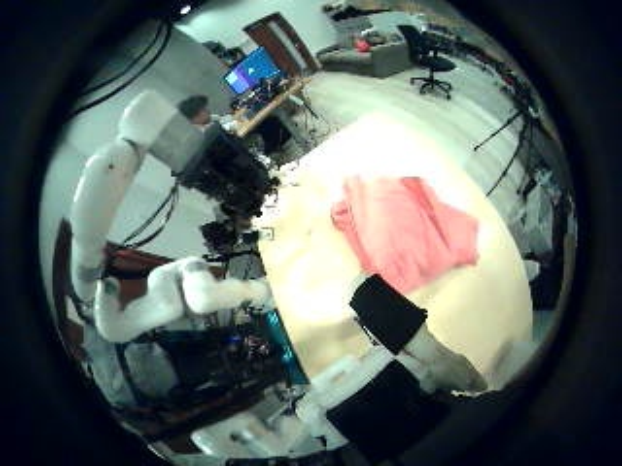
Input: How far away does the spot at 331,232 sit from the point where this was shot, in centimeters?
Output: 45.3
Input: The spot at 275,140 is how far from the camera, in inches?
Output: 75.8
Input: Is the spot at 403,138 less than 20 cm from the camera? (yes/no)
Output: No.
